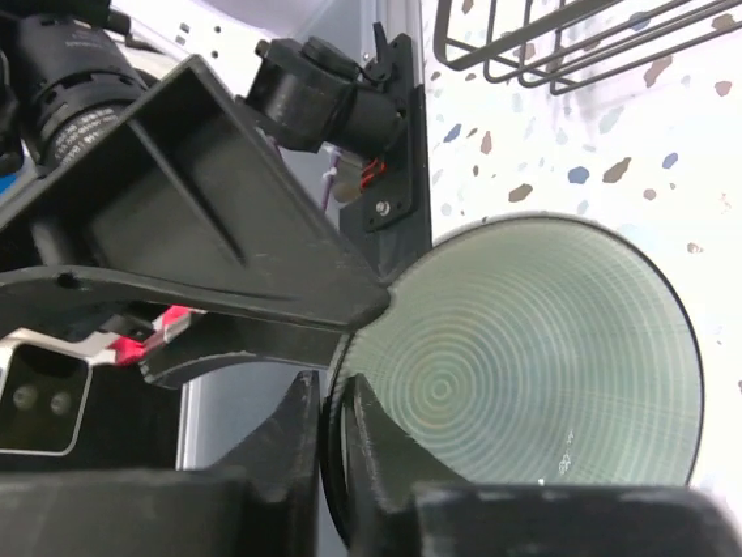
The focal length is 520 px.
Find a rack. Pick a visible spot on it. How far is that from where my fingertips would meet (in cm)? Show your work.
Where the fingertips would meet: pixel (334, 383), depth: about 14.9 cm
Rack: pixel (574, 55), depth: about 35.7 cm
Forward = object depth - fingertip depth = 35.7 - 14.9 = 20.8 cm
Right of the fingertips: about 16.6 cm
Down from the fingertips: about -20.5 cm
Distance = sqrt(forward^2 + right^2 + down^2) = sqrt(20.8^2 + 16.6^2 + (-20.5)^2) = 33.6 cm
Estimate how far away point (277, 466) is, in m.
0.080
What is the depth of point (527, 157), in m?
0.378
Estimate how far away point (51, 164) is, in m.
0.182
